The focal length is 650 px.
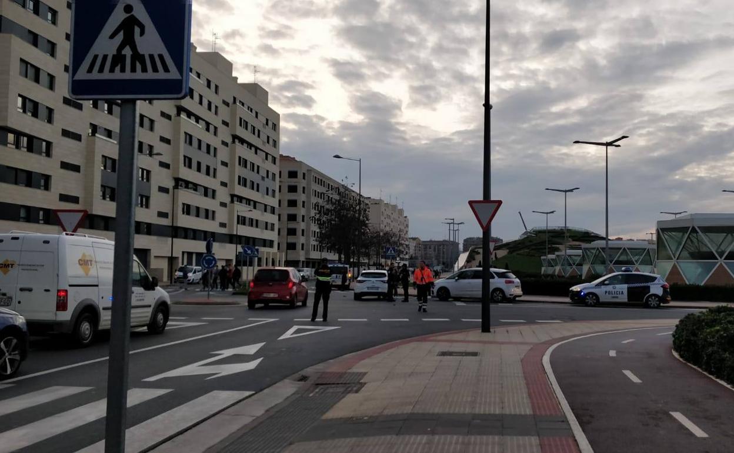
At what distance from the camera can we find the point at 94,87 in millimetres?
3207

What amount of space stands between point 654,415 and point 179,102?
225ft

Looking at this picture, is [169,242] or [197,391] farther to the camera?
[169,242]

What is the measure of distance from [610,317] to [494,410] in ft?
57.8

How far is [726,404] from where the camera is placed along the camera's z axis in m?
7.12

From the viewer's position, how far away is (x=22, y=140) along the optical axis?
44781 mm

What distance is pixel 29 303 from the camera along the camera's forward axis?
1166cm

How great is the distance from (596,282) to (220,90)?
6008cm

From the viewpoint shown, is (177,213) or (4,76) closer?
(4,76)

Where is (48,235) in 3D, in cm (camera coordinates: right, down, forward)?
(-588, 16, 1198)

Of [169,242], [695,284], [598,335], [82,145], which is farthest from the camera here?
[169,242]

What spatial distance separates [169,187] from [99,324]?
5633cm

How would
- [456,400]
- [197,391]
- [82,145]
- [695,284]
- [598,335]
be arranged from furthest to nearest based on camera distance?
[82,145] > [695,284] > [598,335] > [197,391] > [456,400]

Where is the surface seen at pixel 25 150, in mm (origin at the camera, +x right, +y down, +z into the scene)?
(-23532, -5209, 44688)

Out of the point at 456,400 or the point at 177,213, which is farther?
the point at 177,213

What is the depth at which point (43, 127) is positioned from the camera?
151 ft

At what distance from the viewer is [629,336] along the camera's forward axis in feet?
50.4

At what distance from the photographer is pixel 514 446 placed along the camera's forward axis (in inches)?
205

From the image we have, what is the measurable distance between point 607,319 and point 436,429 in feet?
57.6

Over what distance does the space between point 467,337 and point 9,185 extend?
128 ft

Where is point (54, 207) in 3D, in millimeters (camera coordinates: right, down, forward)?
(-23082, -1368, 47875)

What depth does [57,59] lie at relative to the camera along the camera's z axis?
46906 millimetres

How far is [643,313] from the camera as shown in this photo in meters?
24.8
